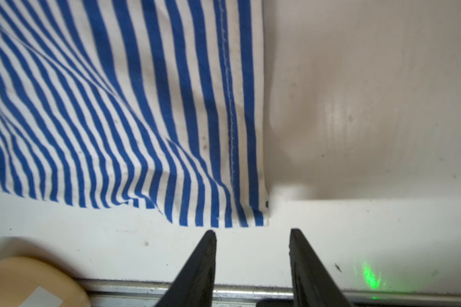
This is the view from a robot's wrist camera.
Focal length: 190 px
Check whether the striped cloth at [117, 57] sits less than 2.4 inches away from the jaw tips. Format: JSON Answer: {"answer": false}
